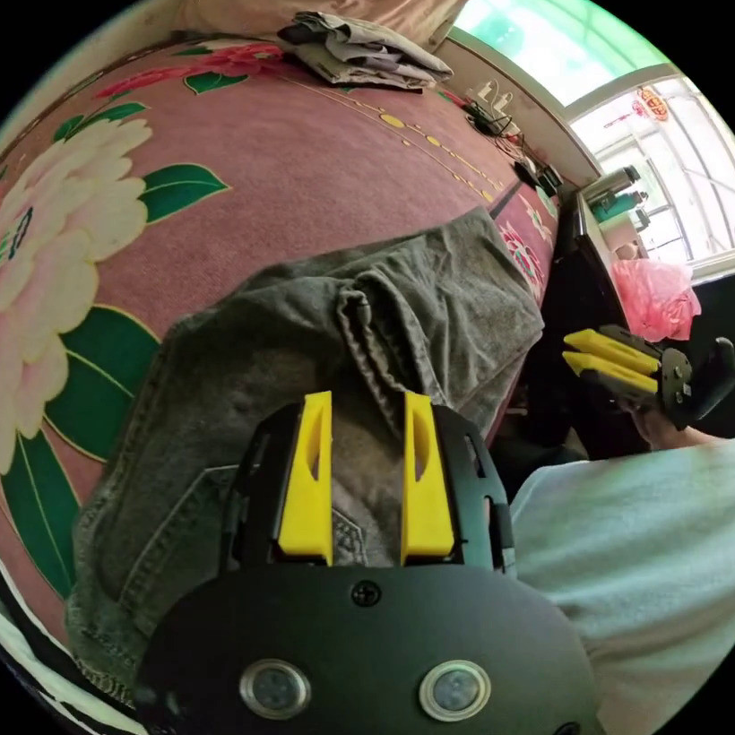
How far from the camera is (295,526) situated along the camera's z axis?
0.060 metres

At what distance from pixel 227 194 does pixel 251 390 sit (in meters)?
0.226

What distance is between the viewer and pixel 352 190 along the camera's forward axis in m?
0.283

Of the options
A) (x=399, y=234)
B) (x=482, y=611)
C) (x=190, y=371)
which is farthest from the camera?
(x=399, y=234)

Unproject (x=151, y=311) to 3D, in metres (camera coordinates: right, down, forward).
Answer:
(-0.184, -0.054, 0.167)

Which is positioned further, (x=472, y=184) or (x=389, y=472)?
(x=472, y=184)

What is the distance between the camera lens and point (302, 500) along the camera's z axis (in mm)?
68

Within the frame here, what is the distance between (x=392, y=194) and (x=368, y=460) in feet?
1.112

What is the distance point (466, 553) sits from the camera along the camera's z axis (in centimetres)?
5.3

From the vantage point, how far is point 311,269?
0.214 metres

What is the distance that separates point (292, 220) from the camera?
240 millimetres

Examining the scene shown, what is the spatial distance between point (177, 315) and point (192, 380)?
0.074m

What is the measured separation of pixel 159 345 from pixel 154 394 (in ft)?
0.169

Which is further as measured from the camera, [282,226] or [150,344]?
[282,226]

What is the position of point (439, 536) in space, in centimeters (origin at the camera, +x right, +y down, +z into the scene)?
(2.0, 4.7, 5.8)

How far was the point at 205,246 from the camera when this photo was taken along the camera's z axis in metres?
0.198

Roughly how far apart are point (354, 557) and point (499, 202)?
657 millimetres

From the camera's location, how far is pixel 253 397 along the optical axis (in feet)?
0.531

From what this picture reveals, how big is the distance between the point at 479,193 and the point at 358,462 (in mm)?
542

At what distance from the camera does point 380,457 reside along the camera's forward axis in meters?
0.196

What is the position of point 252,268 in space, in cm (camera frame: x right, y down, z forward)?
(-10.6, -9.4, 21.2)

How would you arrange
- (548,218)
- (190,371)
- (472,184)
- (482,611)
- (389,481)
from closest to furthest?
(482,611) < (190,371) < (389,481) < (472,184) < (548,218)

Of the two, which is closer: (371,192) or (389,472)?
(389,472)
